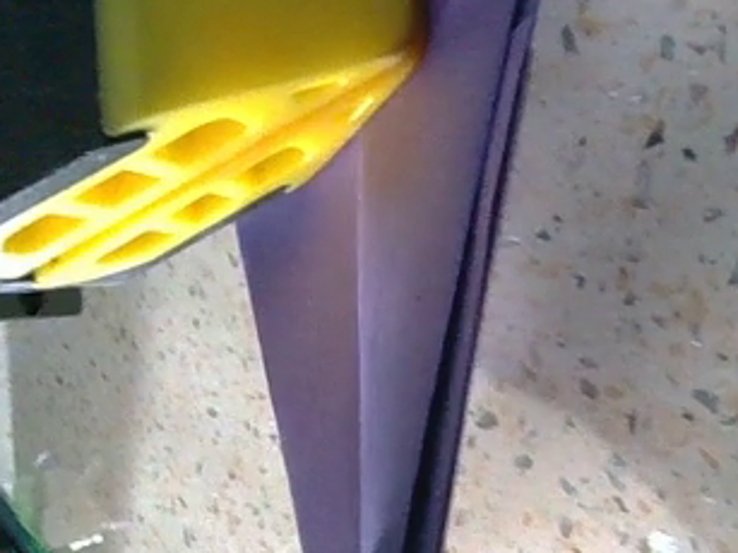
At what distance from the camera does the surface at [126, 311] appear (mm)?
=> 235
Can you tell how far the surface at [712, 145] is from the camera (mm)?
=> 92
Compute the depth of the surface at [116, 462] in camera coordinates. Report lengths in mm.
=> 268
Checking: how far is the surface at [116, 462] from the surface at [289, 73] (mm)?
=> 195
Depth estimate for the surface at [289, 73], please. Report lengths in mm.
=> 99
what depth is the surface at [582, 289] at
Report lengths in mm.
=> 110
